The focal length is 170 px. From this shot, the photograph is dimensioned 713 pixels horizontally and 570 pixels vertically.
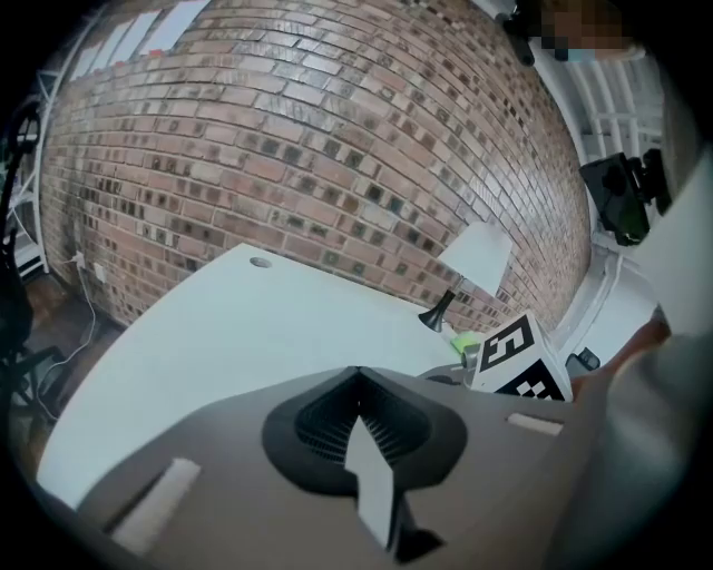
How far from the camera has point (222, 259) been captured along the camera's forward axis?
0.324 m

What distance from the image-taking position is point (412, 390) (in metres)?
0.068

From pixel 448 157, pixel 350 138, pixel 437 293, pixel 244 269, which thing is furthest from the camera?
pixel 437 293

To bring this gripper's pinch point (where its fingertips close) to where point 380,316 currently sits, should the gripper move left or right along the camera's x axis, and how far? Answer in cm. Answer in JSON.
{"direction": "right", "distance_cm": 6.2}

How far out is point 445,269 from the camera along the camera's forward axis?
0.639 metres

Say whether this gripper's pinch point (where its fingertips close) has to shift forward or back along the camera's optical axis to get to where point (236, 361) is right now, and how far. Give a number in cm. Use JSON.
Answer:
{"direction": "forward", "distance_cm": 5.5}

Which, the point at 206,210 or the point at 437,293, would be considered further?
the point at 437,293

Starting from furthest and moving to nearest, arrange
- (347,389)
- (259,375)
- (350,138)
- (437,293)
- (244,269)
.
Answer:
(437,293)
(350,138)
(244,269)
(259,375)
(347,389)

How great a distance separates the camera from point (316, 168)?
0.407 metres

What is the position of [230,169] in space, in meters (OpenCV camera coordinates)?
(-0.345, -0.319, 0.353)

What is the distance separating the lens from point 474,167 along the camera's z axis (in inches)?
18.32

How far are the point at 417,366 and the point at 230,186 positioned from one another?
0.656 m

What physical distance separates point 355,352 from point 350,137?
53.5 centimetres

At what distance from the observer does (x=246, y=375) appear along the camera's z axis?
157mm

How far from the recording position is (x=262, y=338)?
0.699ft

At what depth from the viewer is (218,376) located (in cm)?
13.7

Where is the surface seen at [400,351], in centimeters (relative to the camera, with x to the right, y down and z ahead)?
(9.8, 14.3, 33.5)

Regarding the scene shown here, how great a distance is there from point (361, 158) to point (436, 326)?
0.566 metres

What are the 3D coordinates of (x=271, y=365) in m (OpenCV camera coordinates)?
(-0.103, 0.102, 0.185)

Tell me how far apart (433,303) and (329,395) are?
740 millimetres

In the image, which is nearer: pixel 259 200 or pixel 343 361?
pixel 343 361

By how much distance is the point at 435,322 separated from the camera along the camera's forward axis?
516 mm

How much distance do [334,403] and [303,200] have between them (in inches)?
19.28

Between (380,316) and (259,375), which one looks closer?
(259,375)

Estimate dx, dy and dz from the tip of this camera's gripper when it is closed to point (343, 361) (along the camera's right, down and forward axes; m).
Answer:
(-0.024, 0.067, 0.138)

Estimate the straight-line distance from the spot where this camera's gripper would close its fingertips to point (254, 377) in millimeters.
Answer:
141

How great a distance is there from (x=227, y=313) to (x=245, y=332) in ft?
0.149
